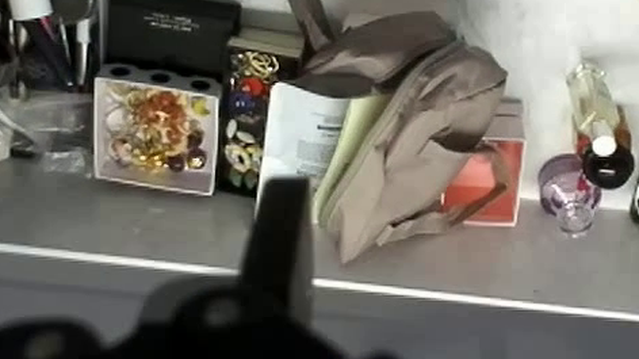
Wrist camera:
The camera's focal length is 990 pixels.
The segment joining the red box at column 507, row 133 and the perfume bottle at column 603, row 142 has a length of 10 centimeters.
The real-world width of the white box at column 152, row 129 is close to 11 centimeters.
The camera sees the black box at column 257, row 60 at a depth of 87 centimeters.
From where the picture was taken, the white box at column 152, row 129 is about 89 centimeters away.
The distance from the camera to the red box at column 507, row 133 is 89 centimeters.
